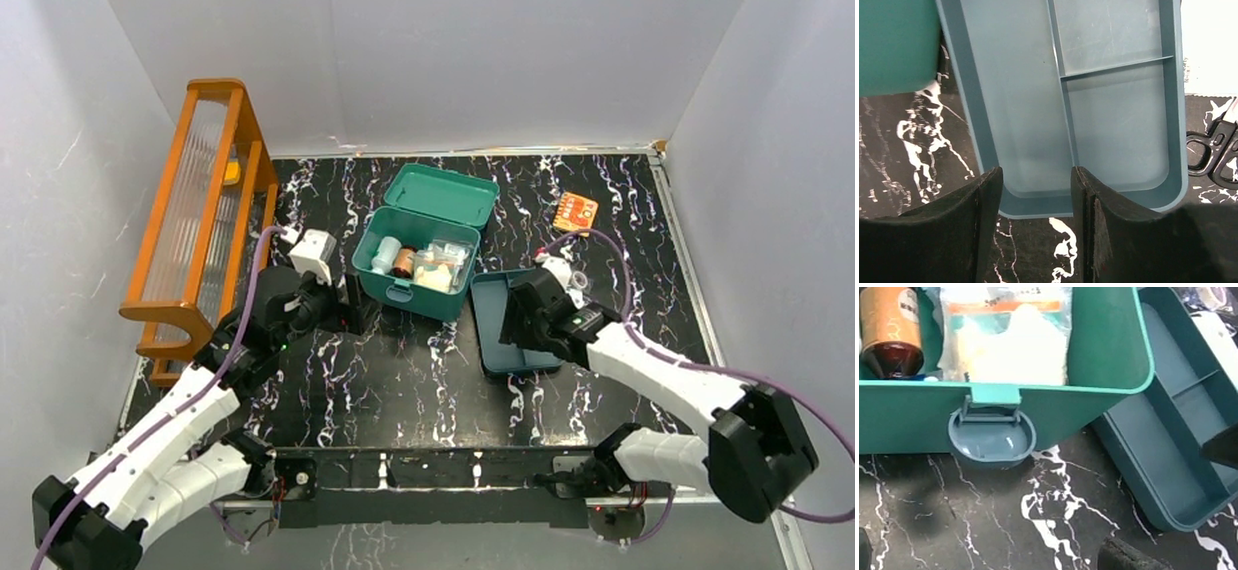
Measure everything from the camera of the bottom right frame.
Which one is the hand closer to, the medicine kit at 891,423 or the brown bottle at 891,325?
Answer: The medicine kit
